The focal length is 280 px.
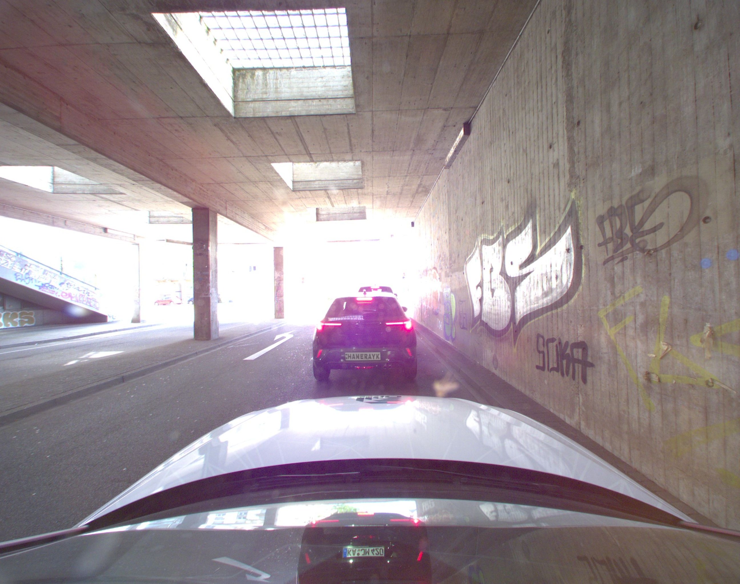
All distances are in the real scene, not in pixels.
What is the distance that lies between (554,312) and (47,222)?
17676 mm

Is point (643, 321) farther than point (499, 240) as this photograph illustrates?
No

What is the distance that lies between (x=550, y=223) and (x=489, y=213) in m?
1.78

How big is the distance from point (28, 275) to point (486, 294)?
1843 cm

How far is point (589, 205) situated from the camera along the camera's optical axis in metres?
2.60

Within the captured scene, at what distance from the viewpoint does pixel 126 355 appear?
6517mm

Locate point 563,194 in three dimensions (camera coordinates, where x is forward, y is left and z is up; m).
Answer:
(2.96, -2.01, 1.01)

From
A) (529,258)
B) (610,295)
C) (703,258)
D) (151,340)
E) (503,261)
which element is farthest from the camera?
(151,340)

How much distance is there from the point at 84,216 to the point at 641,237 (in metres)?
17.2

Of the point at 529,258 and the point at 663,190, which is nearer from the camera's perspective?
the point at 663,190

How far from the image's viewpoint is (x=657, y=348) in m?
2.01

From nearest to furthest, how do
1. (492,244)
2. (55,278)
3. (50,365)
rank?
(492,244), (50,365), (55,278)

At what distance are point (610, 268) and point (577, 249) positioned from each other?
439 mm

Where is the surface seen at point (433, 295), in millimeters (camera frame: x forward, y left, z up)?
(9548, -2009, -169)

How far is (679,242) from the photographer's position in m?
1.85

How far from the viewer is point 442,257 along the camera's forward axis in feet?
27.0

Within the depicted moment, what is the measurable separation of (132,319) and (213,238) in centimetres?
1298

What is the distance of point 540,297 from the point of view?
134 inches

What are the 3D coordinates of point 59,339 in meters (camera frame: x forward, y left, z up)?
(10.71, 12.20, -1.87)

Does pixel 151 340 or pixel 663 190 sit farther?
pixel 151 340

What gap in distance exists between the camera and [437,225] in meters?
8.78

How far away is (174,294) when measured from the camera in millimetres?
48391

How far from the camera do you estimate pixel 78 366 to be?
5454 millimetres
